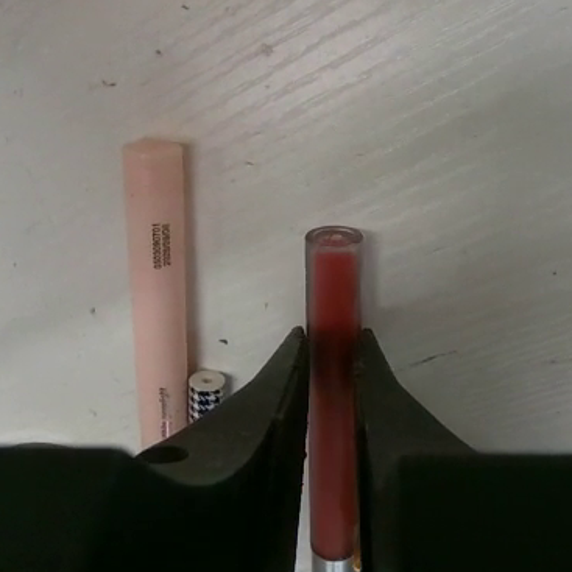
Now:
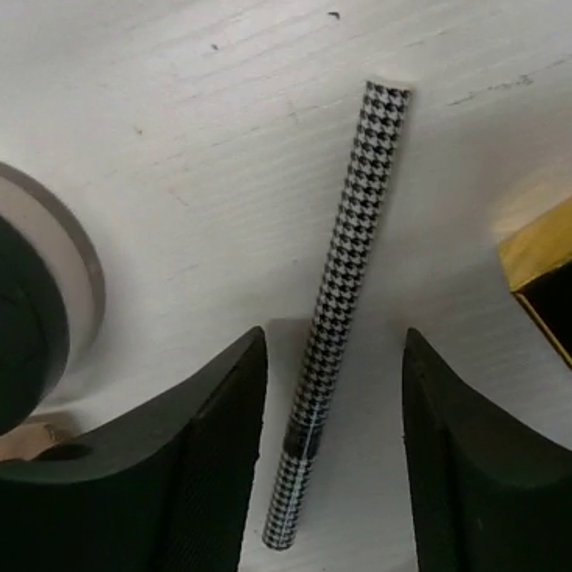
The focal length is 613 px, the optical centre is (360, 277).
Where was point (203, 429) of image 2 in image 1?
on the gripper
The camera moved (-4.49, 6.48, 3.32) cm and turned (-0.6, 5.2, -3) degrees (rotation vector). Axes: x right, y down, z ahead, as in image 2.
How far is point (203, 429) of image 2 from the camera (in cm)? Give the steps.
In image 1: it moves with the camera, so can't triangulate
Depth ≈ 8.8 cm
